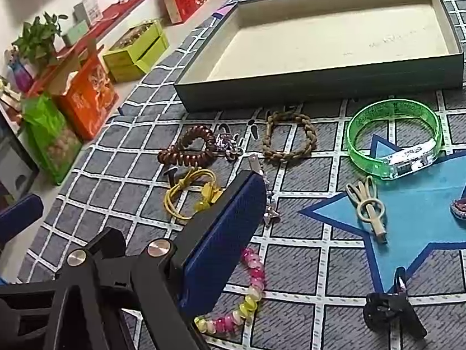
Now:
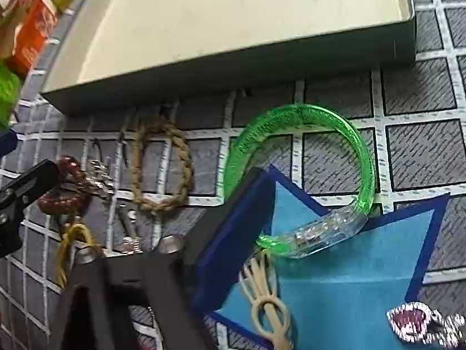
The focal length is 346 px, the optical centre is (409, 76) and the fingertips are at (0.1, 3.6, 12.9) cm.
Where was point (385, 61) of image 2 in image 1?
[445, 86]
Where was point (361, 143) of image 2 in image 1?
[434, 118]
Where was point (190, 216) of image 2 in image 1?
[311, 163]
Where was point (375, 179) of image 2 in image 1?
[441, 138]
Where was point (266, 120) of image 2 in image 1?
[371, 109]
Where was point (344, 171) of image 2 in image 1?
[422, 135]
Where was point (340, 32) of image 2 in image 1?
[417, 59]
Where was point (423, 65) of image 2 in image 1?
out of view
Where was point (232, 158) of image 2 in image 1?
[350, 127]
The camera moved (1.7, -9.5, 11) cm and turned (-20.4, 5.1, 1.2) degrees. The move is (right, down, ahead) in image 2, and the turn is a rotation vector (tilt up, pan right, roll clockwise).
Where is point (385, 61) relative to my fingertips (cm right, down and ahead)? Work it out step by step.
In image 1: (445, 86)
Lens distortion: small
Without the rotation = (445, 86) rotated by (20.4, -5.1, -1.2) degrees = (414, -42)
Shift in y = -42 - 61 = -103 px
Pixels from centre = -42 - 76 = -118 px
Depth = (focal length * move down - pixels from centre * move ahead) / shift = (346 * (-9.5) - (-118) * 11) / (-103) = (-3287 - (-1298)) / (-103) = -1989 / (-103) = 19.3 cm
Right of the camera = (x - centre x) * depth / focal length = (385 - 409) * 19.3 / 346 = -1.3 cm
Down from the camera = (y - centre y) * depth / focal length = (61 - 76) * 19.3 / 346 = -0.8 cm
From the fingertips = (right, down, depth) - fingertips = (-1.3, -0.8, 19.3) - (0.1, 3.6, 12.9) = (-1.4, -4.4, 6.4) cm
If I closed now, would that point be between the fingertips? no
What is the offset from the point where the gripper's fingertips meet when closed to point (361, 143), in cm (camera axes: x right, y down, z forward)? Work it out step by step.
In image 1: (434, 118)
Lens distortion: small
Without the rotation = (434, 118) rotated by (20.4, -5.1, -1.2) degrees = (403, -7)
Shift in y = -7 - 143 = -150 px
Pixels from centre = -7 - 76 = -83 px
Depth = (focal length * move down - pixels from centre * move ahead) / shift = (346 * (-9.5) - (-83) * 11) / (-150) = (-3287 - (-913)) / (-150) = -2374 / (-150) = 15.8 cm
Right of the camera = (x - centre x) * depth / focal length = (361 - 409) * 15.8 / 346 = -2.2 cm
Down from the camera = (y - centre y) * depth / focal length = (143 - 76) * 15.8 / 346 = 3.1 cm
From the fingertips = (right, down, depth) - fingertips = (-2.2, 3.1, 15.8) - (0.1, 3.6, 12.9) = (-2.3, -0.5, 2.9) cm
If I closed now, would that point be between the fingertips? no
